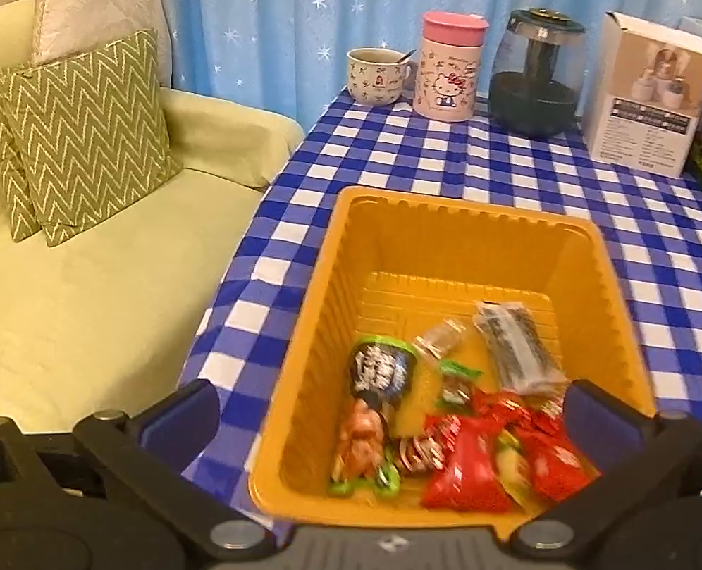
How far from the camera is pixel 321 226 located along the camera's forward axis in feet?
1.609

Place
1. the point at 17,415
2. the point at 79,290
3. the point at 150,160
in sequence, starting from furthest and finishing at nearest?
1. the point at 150,160
2. the point at 79,290
3. the point at 17,415

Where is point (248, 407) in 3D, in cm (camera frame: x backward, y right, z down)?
(-34.3, -6.9, 8.2)

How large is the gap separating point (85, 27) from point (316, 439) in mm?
1081

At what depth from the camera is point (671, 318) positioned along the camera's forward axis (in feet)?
1.349

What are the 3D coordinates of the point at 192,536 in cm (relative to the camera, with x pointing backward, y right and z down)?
(-6.2, -2.1, 3.3)

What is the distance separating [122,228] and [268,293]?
753 mm

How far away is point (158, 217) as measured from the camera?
3.512ft

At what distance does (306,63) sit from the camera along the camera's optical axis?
1.101 meters

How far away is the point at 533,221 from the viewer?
405 mm

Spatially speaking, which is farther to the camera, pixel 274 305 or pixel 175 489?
pixel 274 305

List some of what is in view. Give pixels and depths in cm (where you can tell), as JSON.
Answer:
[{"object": "black-and-white wrapped bar", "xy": [513, 350], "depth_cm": 35.6}, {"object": "small clear candy", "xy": [442, 336]}, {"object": "orange plastic basket", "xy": [457, 213], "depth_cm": 41.2}]

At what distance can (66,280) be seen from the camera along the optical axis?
91.6cm

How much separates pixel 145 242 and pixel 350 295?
749mm

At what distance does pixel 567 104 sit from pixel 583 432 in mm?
640

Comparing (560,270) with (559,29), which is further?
(559,29)

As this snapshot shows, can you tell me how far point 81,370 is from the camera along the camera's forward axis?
776mm

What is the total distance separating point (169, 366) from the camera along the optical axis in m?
0.862
